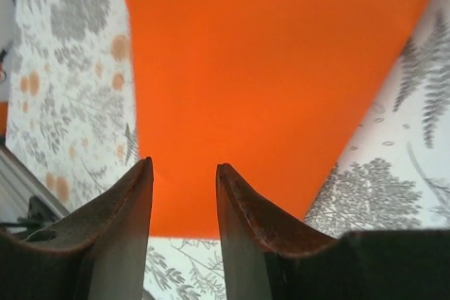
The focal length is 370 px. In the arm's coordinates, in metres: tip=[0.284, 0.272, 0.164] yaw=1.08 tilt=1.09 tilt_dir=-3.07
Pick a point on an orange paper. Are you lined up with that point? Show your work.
Orange paper: pixel (276, 6)
Going straight down, the gripper lands at: (327, 150)
Gap right in the image: about -0.012 m
Gap up in the image: about 0.086 m
Image right, in the arm's axes = (cos(yaw), sin(yaw)) = (cos(1.08), sin(1.08)) = (0.471, 0.882)
Image up, in the arm's axes = (-sin(yaw), cos(yaw)) = (-0.882, 0.471)
Move = gap right * image right + gap up * image up = -0.012 * (0.471, 0.882) + 0.086 * (-0.882, 0.471) = (-0.082, 0.030) m
Goal = tip + move = (0.284, 0.272) + (-0.082, 0.030) = (0.202, 0.302) m
Distance to move = sqrt((-0.082)^2 + 0.030^2) = 0.087 m
Lined up (within 0.02 m)? 0.087 >= 0.02, so no
